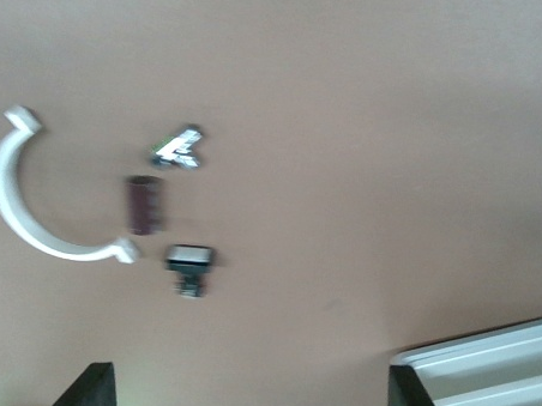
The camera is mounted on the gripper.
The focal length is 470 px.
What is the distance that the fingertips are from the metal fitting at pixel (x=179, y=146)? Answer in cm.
35.8
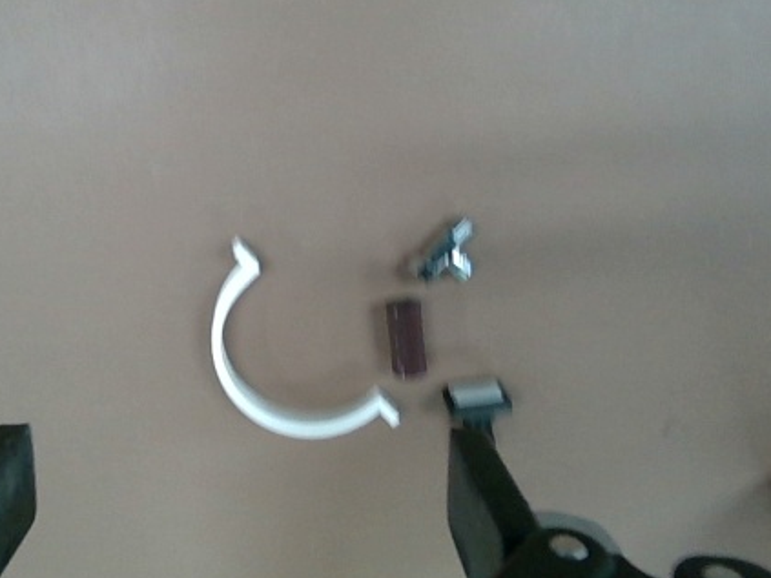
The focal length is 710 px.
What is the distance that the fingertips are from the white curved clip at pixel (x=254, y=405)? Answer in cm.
43.2
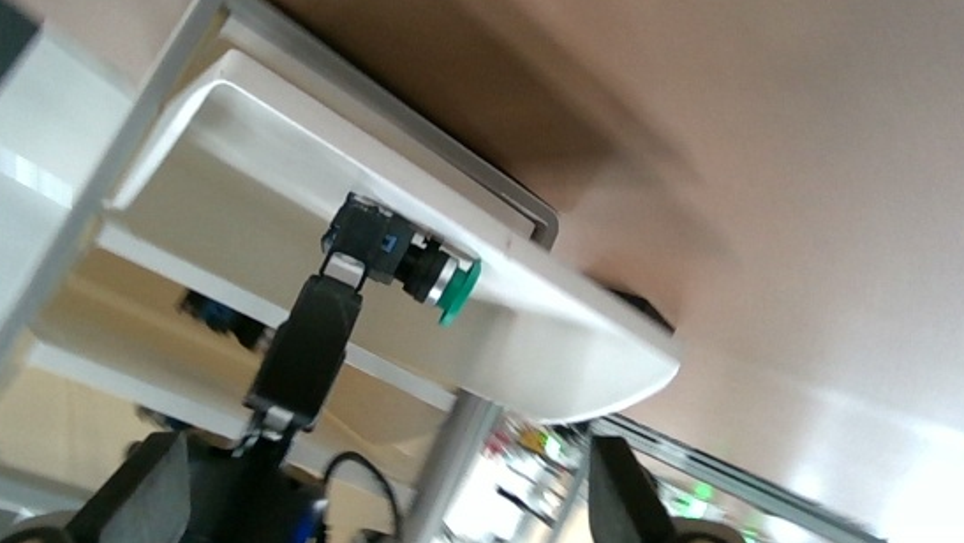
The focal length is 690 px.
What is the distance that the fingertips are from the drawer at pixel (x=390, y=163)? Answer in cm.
12.9
